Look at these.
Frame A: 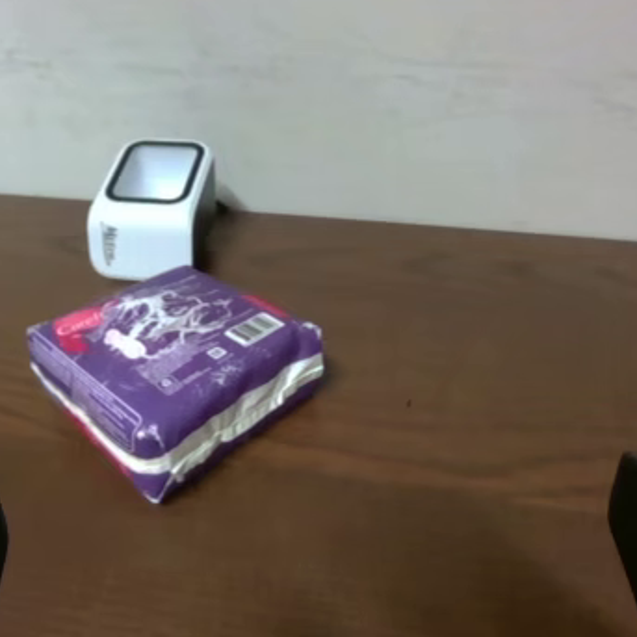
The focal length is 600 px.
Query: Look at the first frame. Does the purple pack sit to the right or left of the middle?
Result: left
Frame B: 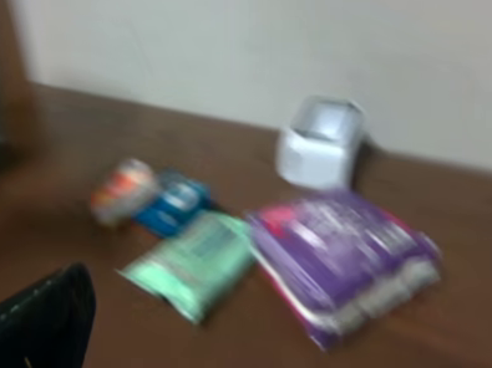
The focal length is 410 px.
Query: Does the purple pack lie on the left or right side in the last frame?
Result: right
